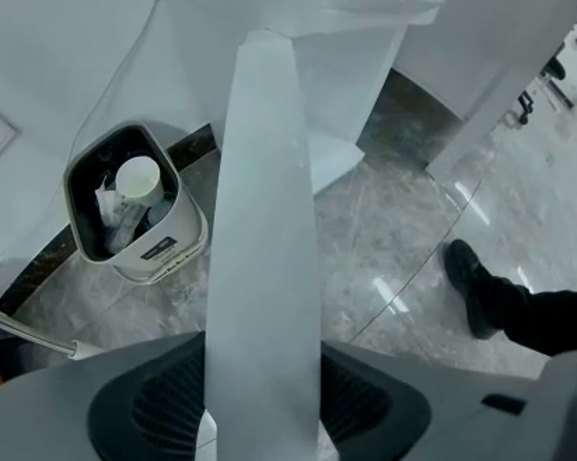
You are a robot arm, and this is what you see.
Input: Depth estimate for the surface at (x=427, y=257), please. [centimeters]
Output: Approximately 51.3 cm
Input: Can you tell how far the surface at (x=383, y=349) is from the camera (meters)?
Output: Approximately 0.423 m
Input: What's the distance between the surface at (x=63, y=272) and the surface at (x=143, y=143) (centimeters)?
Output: Approximately 46.4 cm
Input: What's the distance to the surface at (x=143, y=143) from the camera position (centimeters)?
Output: Approximately 34.0 cm
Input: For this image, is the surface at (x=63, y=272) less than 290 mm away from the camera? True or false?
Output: False
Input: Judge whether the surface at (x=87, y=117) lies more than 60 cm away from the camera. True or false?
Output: False
